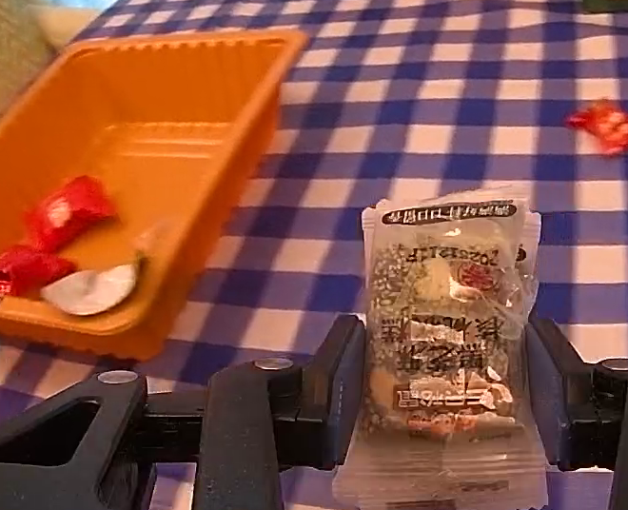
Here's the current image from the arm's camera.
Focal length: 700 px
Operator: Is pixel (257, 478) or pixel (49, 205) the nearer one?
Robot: pixel (257, 478)
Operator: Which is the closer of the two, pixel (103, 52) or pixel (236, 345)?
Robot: pixel (236, 345)
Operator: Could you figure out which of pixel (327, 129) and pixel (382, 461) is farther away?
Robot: pixel (327, 129)
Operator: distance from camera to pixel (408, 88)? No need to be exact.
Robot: approx. 0.51 m
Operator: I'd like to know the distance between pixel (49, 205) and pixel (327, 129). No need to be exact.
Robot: approx. 0.20 m
